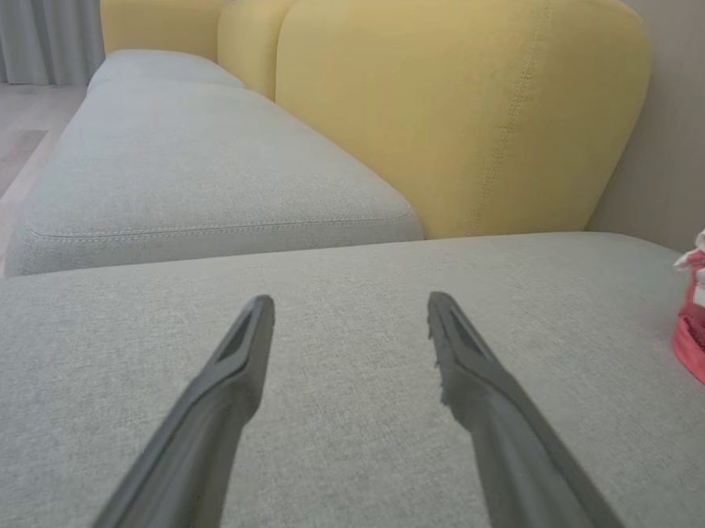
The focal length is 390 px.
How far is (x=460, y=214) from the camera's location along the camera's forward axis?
2.082 ft

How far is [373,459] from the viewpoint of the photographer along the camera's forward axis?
181 mm

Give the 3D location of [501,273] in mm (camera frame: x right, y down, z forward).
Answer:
(142, 10, 372)

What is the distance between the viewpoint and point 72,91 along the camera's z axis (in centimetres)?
269.0

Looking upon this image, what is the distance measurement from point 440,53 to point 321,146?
28.0 centimetres

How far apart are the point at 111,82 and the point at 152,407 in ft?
4.35

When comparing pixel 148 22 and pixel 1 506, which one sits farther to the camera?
pixel 148 22

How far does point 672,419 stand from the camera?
0.23 metres

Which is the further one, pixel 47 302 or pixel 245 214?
pixel 245 214

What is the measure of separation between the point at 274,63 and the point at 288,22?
0.689 feet

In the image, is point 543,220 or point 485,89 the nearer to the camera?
point 485,89

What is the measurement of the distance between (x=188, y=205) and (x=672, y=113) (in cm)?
74.7

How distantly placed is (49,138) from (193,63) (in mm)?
747

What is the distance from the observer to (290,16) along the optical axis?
124.7 centimetres

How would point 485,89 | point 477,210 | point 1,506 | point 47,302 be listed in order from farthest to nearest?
1. point 477,210
2. point 485,89
3. point 47,302
4. point 1,506

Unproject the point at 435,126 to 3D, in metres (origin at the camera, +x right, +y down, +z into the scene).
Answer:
(0.138, -0.229, 0.653)

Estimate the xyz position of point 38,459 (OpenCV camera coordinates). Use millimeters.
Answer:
(-136, 85, 160)

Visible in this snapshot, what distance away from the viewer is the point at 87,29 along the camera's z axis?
2764 mm

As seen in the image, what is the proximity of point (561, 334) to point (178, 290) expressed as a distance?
288 millimetres

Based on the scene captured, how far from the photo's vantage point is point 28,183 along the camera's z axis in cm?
129.3

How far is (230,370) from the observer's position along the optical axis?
0.08 metres

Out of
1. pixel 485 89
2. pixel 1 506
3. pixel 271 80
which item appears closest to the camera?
pixel 1 506

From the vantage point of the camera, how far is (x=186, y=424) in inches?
2.64
